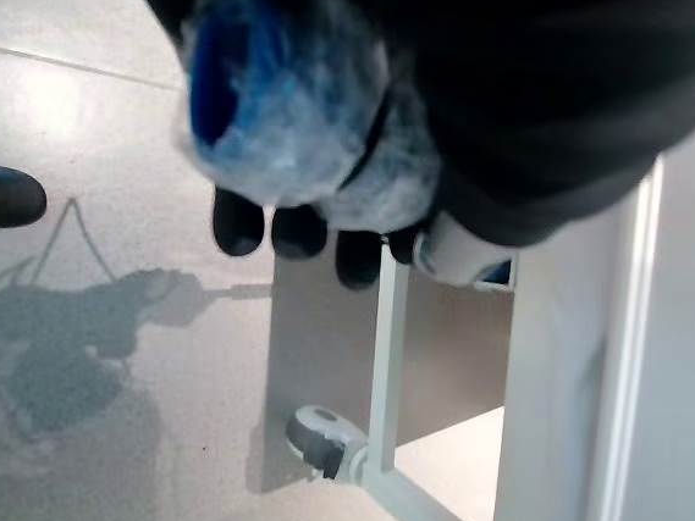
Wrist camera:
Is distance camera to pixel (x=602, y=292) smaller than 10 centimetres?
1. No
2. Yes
1
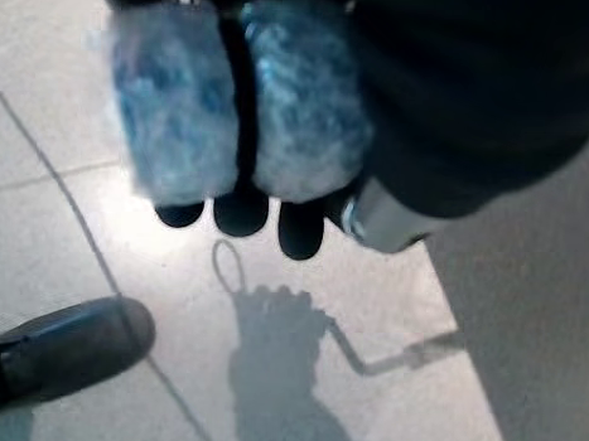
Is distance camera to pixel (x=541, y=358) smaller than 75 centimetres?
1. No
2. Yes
2
